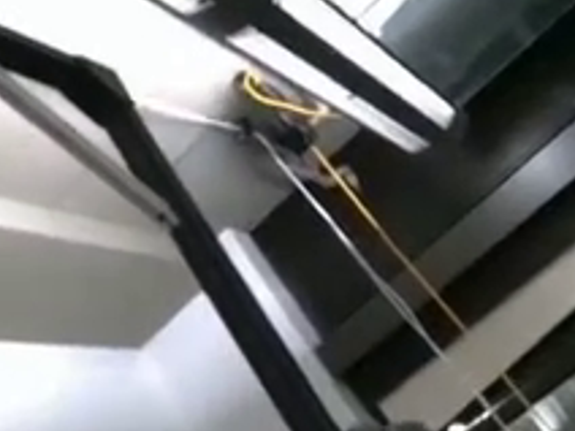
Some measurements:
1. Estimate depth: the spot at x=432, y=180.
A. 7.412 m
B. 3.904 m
B.
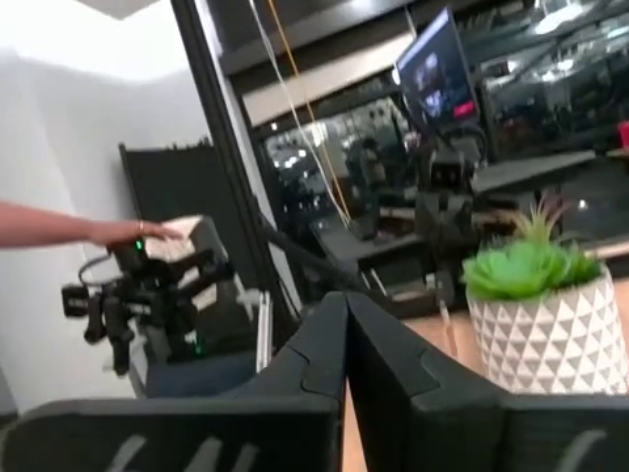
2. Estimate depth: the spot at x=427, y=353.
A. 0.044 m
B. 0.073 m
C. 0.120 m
B.
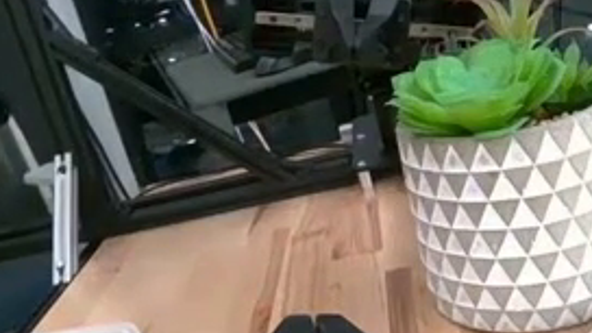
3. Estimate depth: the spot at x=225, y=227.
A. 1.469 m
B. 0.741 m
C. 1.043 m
B.
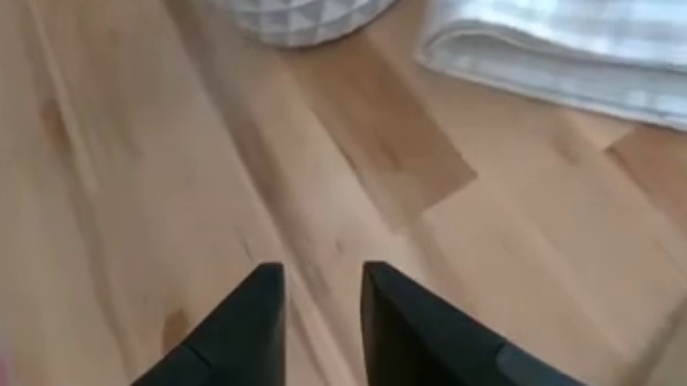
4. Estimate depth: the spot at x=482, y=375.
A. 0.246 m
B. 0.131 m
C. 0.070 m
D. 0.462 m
C.
